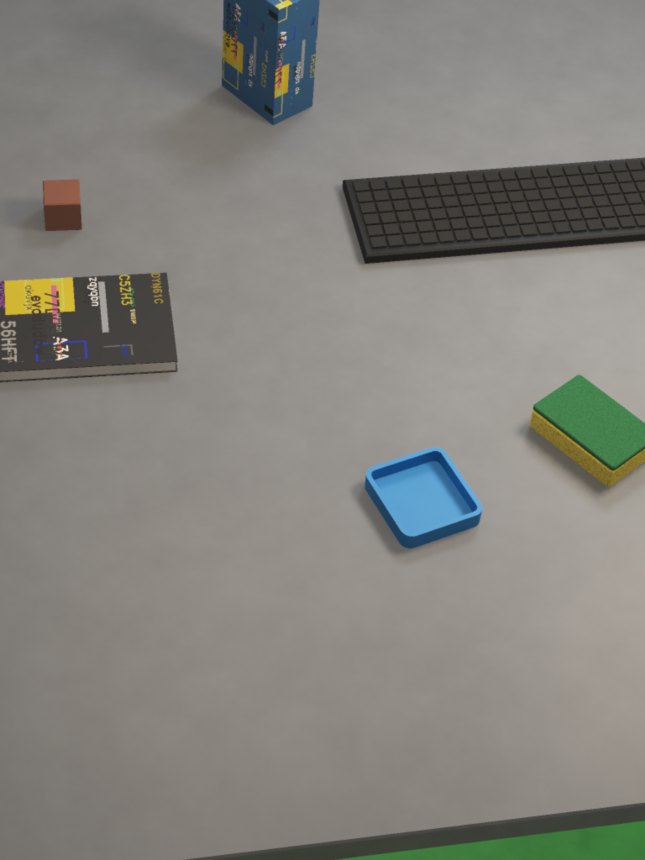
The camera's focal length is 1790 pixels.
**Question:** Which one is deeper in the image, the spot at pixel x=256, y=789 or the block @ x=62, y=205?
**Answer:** The block @ x=62, y=205 is further away.

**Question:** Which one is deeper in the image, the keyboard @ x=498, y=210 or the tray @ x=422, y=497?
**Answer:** The keyboard is further away.

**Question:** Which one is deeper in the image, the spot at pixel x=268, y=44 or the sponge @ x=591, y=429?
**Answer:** The spot at pixel x=268, y=44 is further away.

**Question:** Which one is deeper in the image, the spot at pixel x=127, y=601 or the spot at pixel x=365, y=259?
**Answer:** The spot at pixel x=365, y=259 is further away.

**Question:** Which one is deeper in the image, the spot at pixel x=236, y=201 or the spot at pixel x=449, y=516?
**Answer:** The spot at pixel x=236, y=201 is further away.

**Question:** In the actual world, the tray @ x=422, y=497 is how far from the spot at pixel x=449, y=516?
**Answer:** Estimated: 0.03 m.

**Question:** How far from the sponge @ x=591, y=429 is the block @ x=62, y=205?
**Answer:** Looks like 0.62 m.

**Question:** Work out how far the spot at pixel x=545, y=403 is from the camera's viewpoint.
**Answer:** 1.79 m, roughly.

